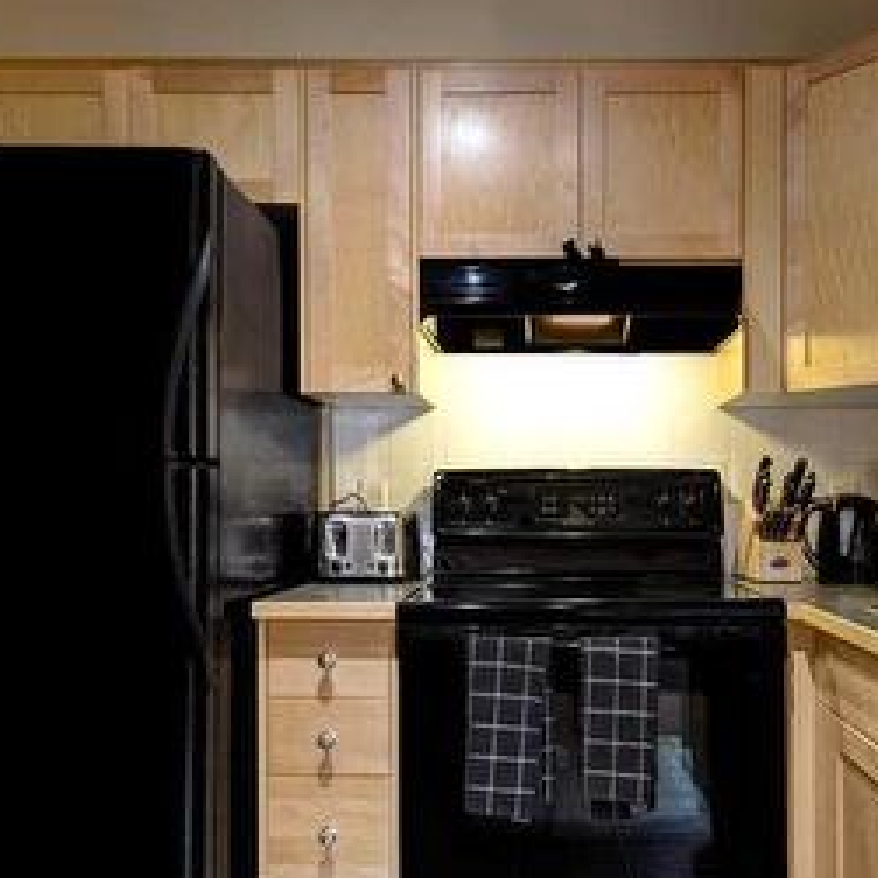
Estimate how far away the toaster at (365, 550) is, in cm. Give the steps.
Edge pixels: (317, 545), (413, 545)
Real size ~ 23.2 cm
Apparent size = 413 - 317 = 96 px
Focal length ~ 1000 px
Depth = focal length * real size / apparent size = 1000 * 23.2 / 96 = 241.7 cm
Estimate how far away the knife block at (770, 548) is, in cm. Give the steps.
Edge pixels: (736, 566), (812, 567)
Real size ~ 18.4 cm
Apparent size = sqrt((812 - 736)**2 + (567 - 566)**2) = 76 px
Depth = focal length * real size / apparent size = 1000 * 18.4 / 76 = 242.1 cm
